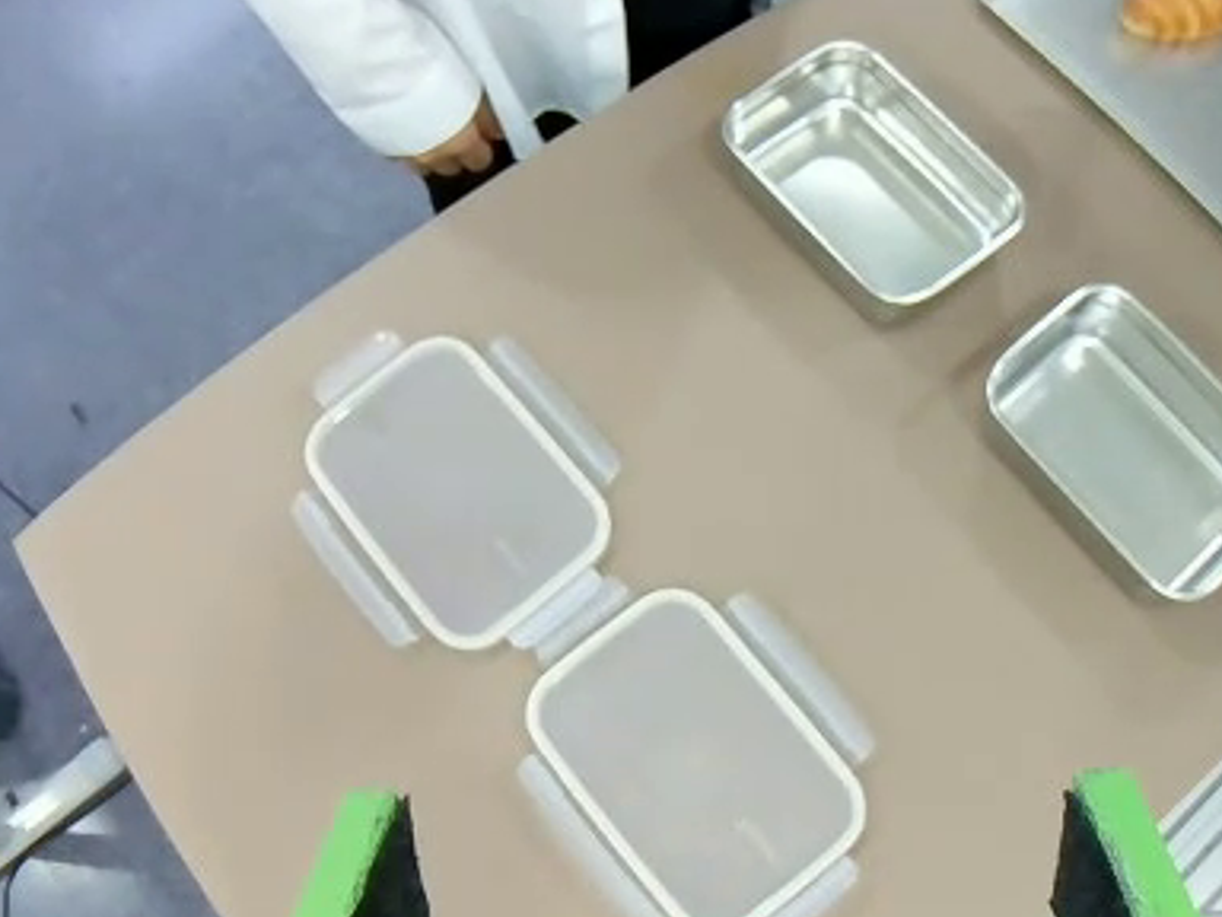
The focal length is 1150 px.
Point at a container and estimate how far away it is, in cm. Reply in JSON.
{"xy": [892, 202], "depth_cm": 76.0}
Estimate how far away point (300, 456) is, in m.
0.699
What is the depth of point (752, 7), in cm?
91.3
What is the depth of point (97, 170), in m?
1.779
